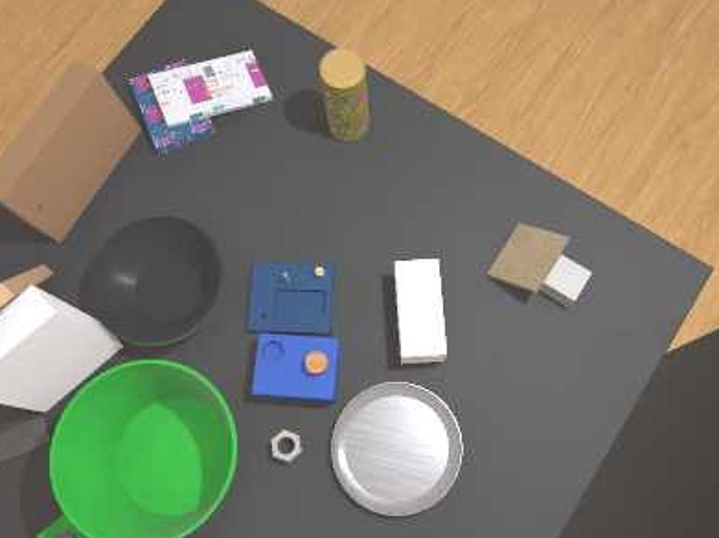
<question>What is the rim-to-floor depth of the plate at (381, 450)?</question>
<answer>roughly 1.2 centimeters</answer>
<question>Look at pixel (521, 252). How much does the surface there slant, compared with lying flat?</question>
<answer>roughly 32°</answer>
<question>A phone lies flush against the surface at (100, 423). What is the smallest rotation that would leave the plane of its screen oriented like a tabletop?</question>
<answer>roughly 76°</answer>
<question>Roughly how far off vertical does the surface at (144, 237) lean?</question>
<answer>roughly 43°</answer>
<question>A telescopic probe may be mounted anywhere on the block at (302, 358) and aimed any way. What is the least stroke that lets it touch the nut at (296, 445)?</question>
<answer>roughly 3.7 centimeters</answer>
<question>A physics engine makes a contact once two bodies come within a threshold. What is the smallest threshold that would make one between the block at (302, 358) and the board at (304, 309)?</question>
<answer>roughly 0.7 centimeters</answer>
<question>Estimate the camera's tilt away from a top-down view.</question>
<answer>roughly 18°</answer>
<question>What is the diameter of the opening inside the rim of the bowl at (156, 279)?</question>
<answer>roughly 16.0 centimeters</answer>
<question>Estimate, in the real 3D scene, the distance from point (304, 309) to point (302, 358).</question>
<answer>roughly 7.5 centimeters</answer>
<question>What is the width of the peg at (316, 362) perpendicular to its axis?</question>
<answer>roughly 2.5 centimeters</answer>
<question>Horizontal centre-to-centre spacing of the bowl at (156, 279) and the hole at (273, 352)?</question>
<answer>roughly 16.5 centimeters</answer>
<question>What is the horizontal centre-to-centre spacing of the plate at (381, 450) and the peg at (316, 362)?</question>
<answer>roughly 13.2 centimeters</answer>
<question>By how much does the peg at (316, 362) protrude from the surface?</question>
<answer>roughly 1.6 centimeters</answer>
